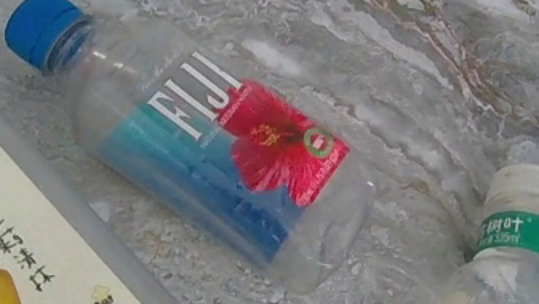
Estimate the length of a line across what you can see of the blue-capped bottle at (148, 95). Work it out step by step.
Actual size ≈ 16.1 cm
Edges: (17, 6), (355, 235)
Apparent size = √((355 − 17)² + (235 − 6)²) = 408 px
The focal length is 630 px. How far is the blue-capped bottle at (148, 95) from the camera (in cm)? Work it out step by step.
Depth = focal length × actual size ÷ apparent size = 630 × 16.1 ÷ 408 = 24.9 cm
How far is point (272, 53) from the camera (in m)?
0.325
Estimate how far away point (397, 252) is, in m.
0.289
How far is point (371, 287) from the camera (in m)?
0.277
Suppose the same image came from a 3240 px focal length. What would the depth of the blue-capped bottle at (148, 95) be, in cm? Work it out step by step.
Depth = focal length × actual size ÷ apparent size = 3240 × 16.1 ÷ 408 = 127.9 cm
